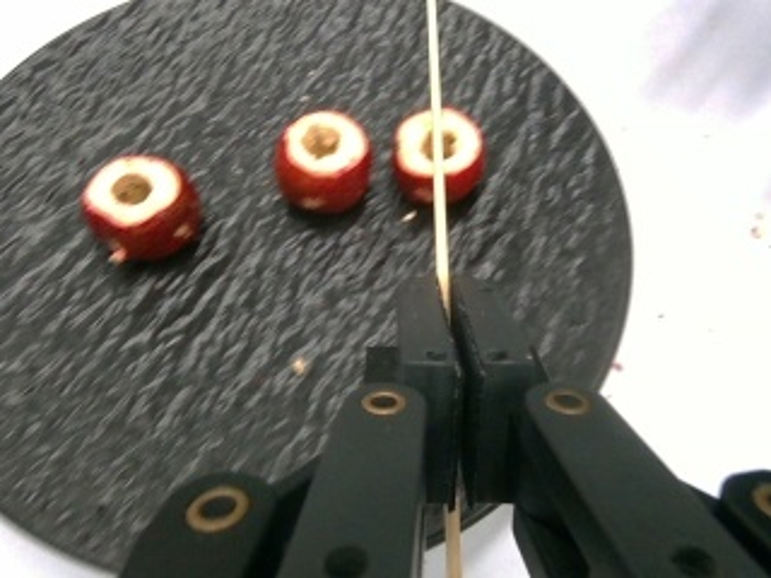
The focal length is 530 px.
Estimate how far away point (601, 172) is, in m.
0.165
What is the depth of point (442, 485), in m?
0.081
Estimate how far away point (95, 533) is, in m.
0.114
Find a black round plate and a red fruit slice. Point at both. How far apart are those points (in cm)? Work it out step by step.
Black round plate: at (104, 381), depth ~ 13.7 cm
Red fruit slice: at (140, 198), depth ~ 15.1 cm
Gap across the image ~ 5.1 cm
Depth gap = 15.1 - 13.7 = 1.4 cm
Total distance = sqrt(gap across the image**2 + depth gap**2) = sqrt(5.1**2 + 1.4**2) = 5.3 cm
